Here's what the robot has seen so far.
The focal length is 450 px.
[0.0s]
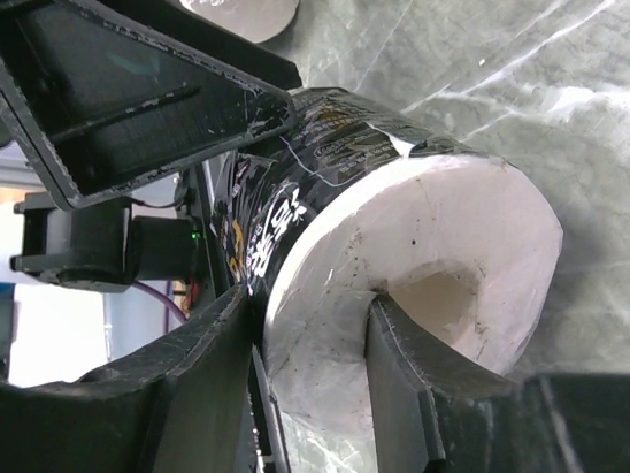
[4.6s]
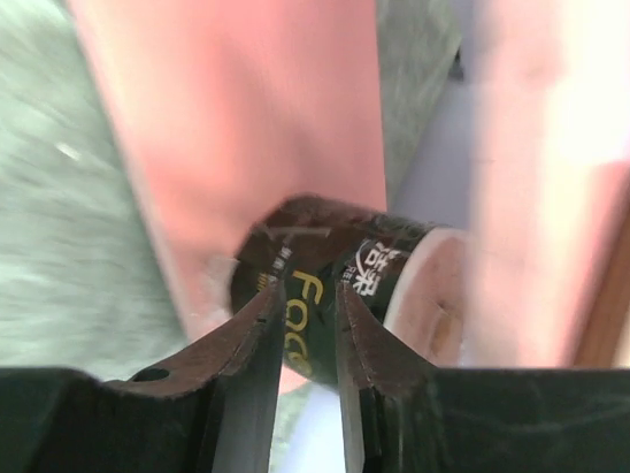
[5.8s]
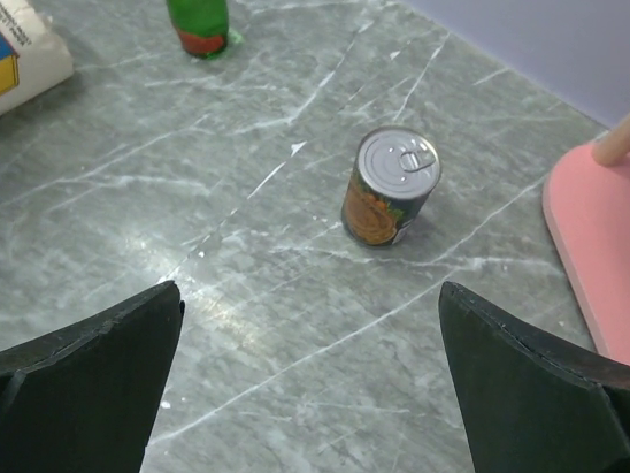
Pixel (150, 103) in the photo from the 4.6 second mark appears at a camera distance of 194 millimetres.
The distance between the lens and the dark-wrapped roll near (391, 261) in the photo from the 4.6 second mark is 203 millimetres.
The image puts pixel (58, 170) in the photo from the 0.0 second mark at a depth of 148 millimetres.
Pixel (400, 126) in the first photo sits 145 millimetres from the camera.
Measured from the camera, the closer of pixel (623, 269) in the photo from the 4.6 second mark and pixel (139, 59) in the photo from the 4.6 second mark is pixel (623, 269) in the photo from the 4.6 second mark.
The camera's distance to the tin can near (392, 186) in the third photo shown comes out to 378 millimetres.
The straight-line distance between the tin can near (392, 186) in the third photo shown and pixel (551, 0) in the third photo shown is 331 millimetres.
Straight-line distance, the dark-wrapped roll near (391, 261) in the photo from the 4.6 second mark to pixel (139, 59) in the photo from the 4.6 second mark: 136 millimetres.
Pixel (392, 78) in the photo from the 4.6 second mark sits 363 millimetres from the camera.
